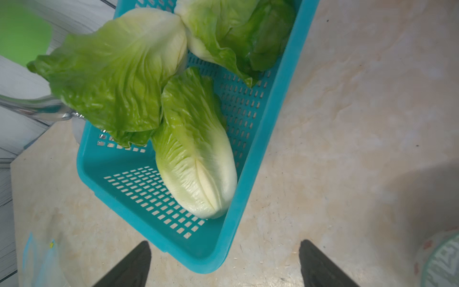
the cabbage @ 195,159 vs the teal basket @ 118,171 closer to fingers:
the cabbage
